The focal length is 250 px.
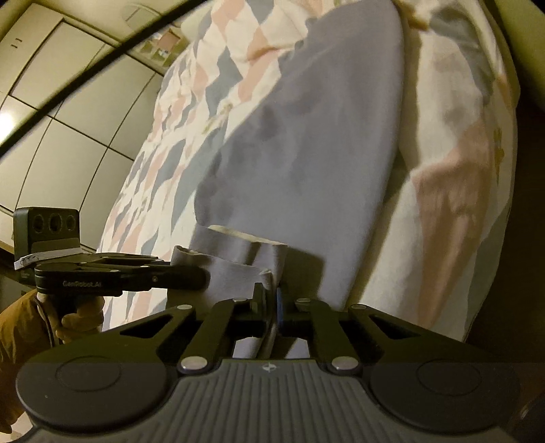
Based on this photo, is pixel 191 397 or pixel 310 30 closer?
pixel 191 397

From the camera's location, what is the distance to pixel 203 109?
577 millimetres

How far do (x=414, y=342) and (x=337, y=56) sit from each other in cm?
26.8

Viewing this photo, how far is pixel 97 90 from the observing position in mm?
1666

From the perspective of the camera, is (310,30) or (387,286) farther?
(310,30)

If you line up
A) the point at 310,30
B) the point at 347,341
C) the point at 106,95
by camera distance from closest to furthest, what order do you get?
the point at 347,341 < the point at 310,30 < the point at 106,95

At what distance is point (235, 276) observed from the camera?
6.59 inches

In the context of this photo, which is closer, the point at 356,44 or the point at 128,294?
the point at 356,44

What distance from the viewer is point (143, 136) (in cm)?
205.8

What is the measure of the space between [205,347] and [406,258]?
0.112 m

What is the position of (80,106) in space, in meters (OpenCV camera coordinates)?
(-1.678, -1.105, 1.611)

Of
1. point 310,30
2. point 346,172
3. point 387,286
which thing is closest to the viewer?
point 387,286

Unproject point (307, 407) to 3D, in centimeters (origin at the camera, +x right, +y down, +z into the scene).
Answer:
(0.8, 3.6, 4.2)

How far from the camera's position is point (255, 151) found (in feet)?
0.822

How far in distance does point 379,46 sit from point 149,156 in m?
0.907

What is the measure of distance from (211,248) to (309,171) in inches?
3.81

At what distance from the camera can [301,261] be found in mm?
167

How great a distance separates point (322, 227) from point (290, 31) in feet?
1.362

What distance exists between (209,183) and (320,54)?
0.655 ft

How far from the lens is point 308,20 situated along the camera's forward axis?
0.336 metres

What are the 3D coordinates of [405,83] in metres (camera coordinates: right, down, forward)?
(0.120, -0.128, 0.171)

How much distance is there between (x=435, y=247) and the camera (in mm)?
120

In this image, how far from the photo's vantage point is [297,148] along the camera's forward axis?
0.694 feet
